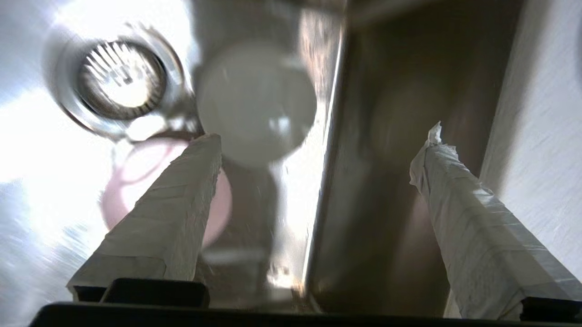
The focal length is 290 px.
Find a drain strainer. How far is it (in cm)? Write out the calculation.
Location: (122, 74)
Edges: (116, 118), (127, 43)
Apparent size = √((127 − 116)² + (118 − 43)²) = 76 px
Actual size ≈ 7.8 cm
Depth = focal length × actual size / apparent size = 290 × 7.8 / 76 = 29.8 cm
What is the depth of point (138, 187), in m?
0.322
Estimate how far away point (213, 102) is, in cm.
33.7
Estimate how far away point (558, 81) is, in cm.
18.5
